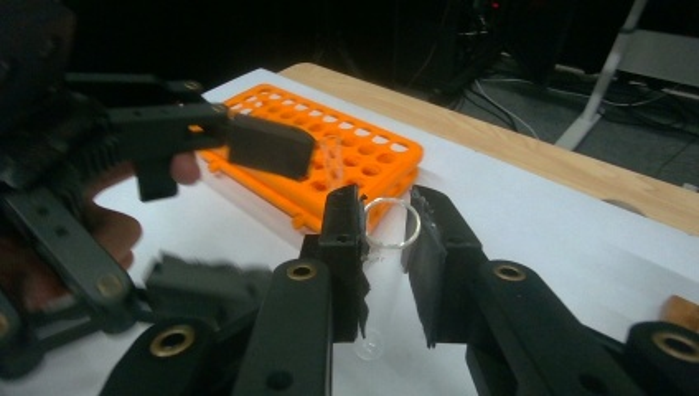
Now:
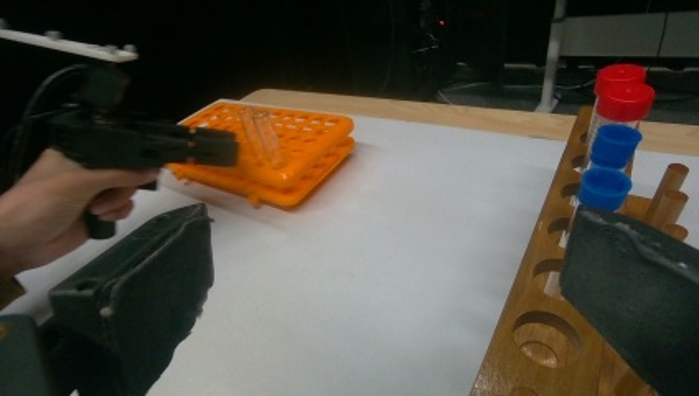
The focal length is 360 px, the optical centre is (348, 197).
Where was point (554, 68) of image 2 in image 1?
[607, 82]
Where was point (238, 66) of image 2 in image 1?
[274, 18]
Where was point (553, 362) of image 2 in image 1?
out of view
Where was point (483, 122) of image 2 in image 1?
[559, 167]
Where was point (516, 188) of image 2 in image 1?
[605, 278]
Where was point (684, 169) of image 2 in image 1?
out of view
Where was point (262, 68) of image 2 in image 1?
[299, 23]
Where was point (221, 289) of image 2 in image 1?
hidden
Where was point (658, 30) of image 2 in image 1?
out of view
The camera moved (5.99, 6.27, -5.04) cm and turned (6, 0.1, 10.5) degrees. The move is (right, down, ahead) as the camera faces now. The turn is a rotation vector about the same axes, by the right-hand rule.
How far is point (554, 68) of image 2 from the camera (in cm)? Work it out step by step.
Match in image 1: (607, 82)
Lens distortion: small
Without the rotation = (607, 82) rotated by (-6, -0.1, -10.5) degrees = (576, 79)
Shift in x = 576 − 554 = 22 px
Pixels from centre = 576 − 348 = 228 px
Depth = (focal length × move right − pixels from centre × move ahead) / shift = (360 × 5.99 − 228 × (-5.04)) / 22 = (2156.4 − (-1149.12)) / 22 = 3305.52 / 22 = 150.3 cm
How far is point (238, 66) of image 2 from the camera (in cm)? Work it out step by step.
Match in image 1: (274, 18)
Lens distortion: small
Without the rotation = (274, 18) rotated by (-6, -0.1, -10.5) degrees = (250, 78)
Shift in x = 250 − 238 = 12 px
Pixels from centre = 250 − 348 = -98 px
Depth = (focal length × move right − pixels from centre × move ahead) / shift = (360 × 5.99 − (-98) × (-5.04)) / 12 = (2156.4 − 493.92) / 12 = 1662.48 / 12 = 138.5 cm
